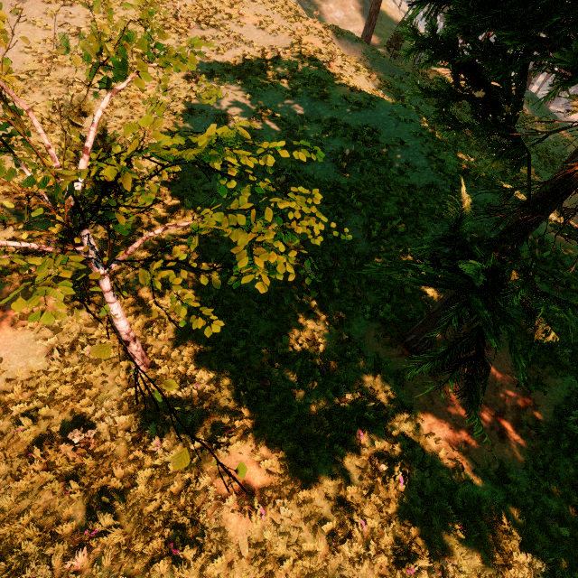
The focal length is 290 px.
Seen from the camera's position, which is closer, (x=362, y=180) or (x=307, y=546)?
(x=307, y=546)

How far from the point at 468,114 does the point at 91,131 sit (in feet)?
93.5

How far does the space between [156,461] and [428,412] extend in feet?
20.0

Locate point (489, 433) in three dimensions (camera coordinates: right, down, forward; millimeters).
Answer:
(4669, 3347, 6715)

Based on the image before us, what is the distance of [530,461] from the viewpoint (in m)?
6.41

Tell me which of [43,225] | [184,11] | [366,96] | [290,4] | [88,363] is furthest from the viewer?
[290,4]

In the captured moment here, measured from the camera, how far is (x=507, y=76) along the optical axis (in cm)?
485

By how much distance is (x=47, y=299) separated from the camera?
7.83 metres

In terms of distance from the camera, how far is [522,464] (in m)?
6.39

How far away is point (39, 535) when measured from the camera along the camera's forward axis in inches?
203

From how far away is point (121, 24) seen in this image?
14.9 ft

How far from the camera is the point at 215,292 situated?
8.68 meters

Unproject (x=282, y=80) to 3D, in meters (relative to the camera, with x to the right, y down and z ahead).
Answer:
(-0.33, -10.06, 13.96)

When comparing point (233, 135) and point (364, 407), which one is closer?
point (233, 135)

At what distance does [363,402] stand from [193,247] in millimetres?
5149

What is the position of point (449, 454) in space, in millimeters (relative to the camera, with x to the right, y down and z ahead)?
(3508, 3627, 6324)

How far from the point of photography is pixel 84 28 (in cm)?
1392

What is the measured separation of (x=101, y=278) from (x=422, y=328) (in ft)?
23.3

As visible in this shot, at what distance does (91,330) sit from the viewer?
7.60 metres

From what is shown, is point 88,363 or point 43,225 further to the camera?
point 43,225

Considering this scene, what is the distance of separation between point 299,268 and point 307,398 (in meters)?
3.85

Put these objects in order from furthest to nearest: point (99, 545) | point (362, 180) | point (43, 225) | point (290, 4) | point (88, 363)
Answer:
point (290, 4)
point (362, 180)
point (43, 225)
point (88, 363)
point (99, 545)

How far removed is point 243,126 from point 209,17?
916 cm
